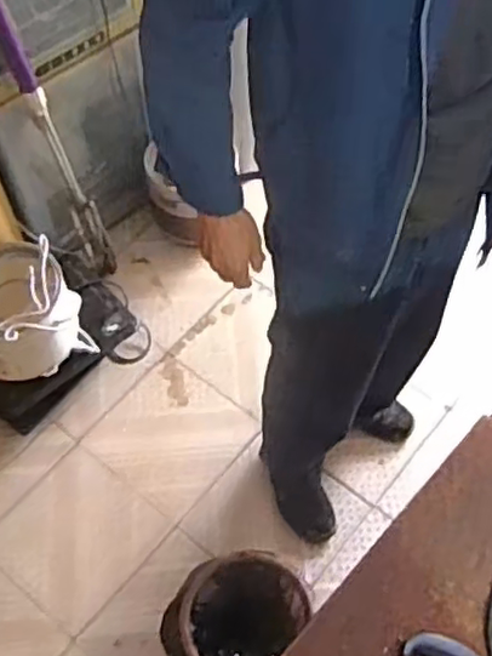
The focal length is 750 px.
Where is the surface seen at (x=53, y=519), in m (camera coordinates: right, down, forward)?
(-0.403, 0.406, 1.556)

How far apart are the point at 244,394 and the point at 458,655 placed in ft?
3.46

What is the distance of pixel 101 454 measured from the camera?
1.62 m

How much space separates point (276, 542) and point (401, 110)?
0.99 metres

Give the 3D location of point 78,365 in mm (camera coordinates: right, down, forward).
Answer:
(-356, 85, 1595)

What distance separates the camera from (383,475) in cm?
160.5

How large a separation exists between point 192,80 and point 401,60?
224mm

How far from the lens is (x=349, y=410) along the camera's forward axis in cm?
131.7

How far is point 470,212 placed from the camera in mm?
1054

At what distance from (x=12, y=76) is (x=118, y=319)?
52.3 cm

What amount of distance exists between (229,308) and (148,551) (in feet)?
2.04

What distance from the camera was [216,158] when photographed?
880mm

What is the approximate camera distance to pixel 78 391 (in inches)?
66.17

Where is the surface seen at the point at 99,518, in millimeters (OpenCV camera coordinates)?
(-307, 405, 1559)

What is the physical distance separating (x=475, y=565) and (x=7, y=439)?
3.869 ft

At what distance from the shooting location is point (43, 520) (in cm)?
155.4

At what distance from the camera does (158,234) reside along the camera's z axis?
1.92 m

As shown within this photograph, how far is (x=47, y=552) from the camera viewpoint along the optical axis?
1.52 meters
